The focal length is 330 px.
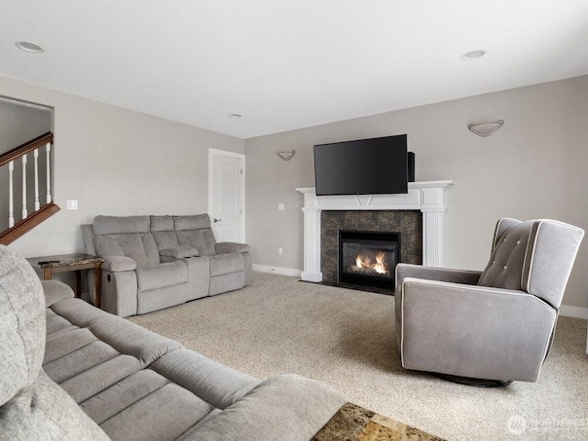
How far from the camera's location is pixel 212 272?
13.2 feet

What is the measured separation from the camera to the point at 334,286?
4.61 m

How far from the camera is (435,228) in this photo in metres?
4.02

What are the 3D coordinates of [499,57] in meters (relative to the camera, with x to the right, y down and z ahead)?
(1.83, -1.45, 2.91)

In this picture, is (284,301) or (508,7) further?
(284,301)

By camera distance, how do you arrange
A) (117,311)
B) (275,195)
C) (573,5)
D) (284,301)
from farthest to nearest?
(275,195), (284,301), (117,311), (573,5)

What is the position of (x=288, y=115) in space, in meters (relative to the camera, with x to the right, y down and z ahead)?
(-0.07, -1.48, 4.61)

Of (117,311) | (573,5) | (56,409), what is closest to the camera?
(56,409)

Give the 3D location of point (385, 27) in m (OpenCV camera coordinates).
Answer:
(0.68, -1.43, 2.44)

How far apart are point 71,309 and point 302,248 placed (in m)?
3.72

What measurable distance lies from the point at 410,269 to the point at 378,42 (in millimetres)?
1865

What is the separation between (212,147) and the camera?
5422 mm

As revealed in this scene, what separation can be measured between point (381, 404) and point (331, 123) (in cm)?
405

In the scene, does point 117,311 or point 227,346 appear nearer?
point 227,346

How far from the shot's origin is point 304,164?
5265 millimetres

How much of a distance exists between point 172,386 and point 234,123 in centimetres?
442

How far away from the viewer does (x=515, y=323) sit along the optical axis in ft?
6.01

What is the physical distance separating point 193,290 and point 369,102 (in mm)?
3135

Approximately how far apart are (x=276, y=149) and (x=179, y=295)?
297 centimetres

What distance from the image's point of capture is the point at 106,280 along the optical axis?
11.0 feet

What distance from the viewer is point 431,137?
414cm

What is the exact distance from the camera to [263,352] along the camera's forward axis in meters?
2.44
